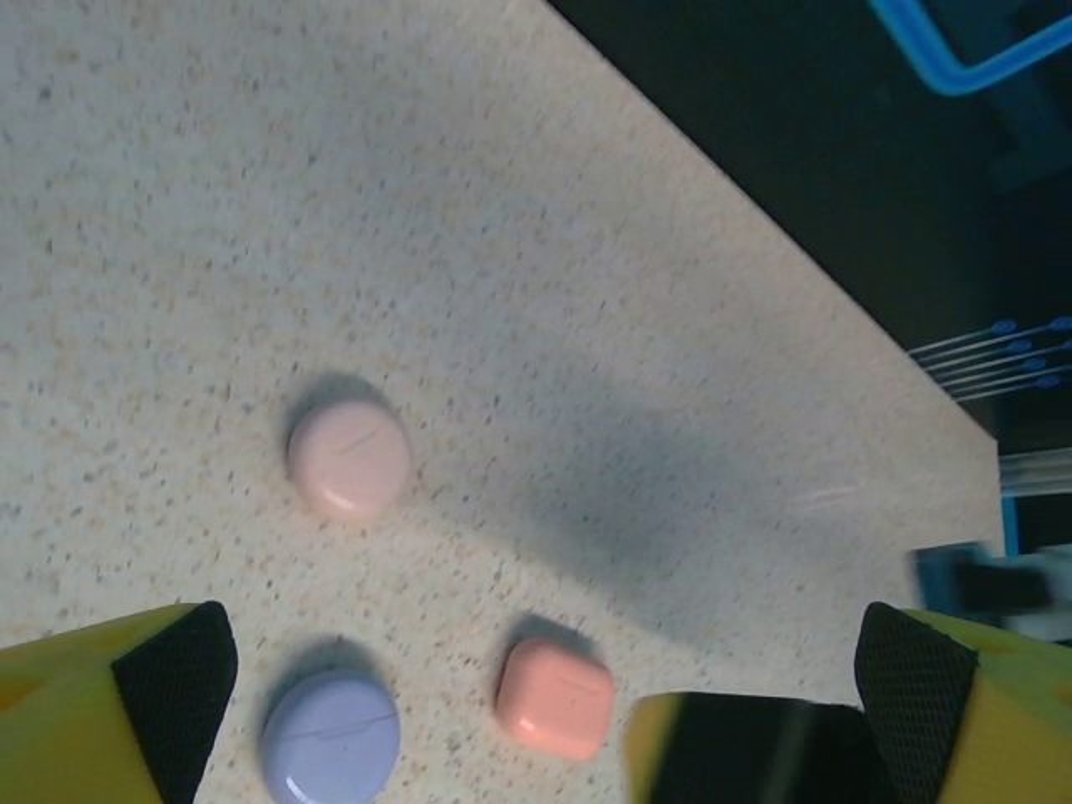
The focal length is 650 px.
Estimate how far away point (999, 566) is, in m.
0.185
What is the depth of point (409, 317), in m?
0.303
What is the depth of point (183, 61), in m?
0.262
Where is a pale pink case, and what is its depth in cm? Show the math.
Position in the image: (556, 695)
Edges: (540, 747), (571, 654)
Size in pixels = sqrt((571 - 540)^2 + (747 - 654)^2) = 98 px
Physical size ≈ 4.1 cm
Distance = focal length * physical size / size in pixels = 650 * 4.1 / 98 = 27.2 cm
